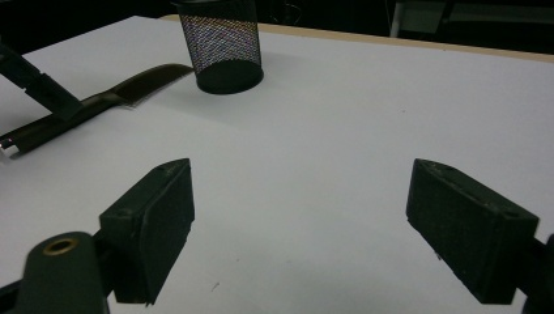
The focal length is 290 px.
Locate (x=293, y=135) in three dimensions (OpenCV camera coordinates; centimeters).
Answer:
(1.5, -1.9, 25.9)

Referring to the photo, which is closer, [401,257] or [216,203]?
[401,257]

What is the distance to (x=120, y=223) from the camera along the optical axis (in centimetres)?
6.0

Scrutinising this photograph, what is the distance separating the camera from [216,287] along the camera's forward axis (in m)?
0.16

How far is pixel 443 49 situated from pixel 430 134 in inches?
8.46

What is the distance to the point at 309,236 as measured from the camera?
18.1 centimetres

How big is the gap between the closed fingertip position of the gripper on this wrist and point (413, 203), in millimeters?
42

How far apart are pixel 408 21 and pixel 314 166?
158.4 cm

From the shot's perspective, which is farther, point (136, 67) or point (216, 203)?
point (136, 67)

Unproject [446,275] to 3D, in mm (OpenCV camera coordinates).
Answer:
(95, 66, 157)

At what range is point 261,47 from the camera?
0.42m

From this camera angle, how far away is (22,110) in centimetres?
32.8

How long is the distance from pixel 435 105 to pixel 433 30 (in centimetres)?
147.2

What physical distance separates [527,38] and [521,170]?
3.278 ft

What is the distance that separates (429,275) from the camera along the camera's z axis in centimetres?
15.8

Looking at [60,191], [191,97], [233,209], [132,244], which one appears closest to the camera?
[132,244]

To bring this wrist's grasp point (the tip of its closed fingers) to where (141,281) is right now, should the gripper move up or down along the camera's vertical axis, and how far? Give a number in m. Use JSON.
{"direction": "down", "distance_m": 0.022}

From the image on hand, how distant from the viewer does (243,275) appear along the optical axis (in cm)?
16.5

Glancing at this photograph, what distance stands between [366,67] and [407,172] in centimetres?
18.1

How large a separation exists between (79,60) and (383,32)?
1.84m

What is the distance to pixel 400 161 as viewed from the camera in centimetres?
22.5

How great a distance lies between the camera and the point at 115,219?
0.06 meters

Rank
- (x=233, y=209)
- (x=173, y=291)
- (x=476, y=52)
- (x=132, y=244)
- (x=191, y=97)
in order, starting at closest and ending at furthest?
(x=132, y=244) < (x=173, y=291) < (x=233, y=209) < (x=191, y=97) < (x=476, y=52)

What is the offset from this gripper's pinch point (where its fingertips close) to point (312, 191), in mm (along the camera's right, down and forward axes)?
(18, 19, 96)

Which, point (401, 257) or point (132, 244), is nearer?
point (132, 244)

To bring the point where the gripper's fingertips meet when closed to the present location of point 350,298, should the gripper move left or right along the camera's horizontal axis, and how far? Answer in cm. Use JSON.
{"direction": "right", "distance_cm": 3.1}

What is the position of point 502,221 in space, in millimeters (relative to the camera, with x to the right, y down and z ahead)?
(50, 14, 62)
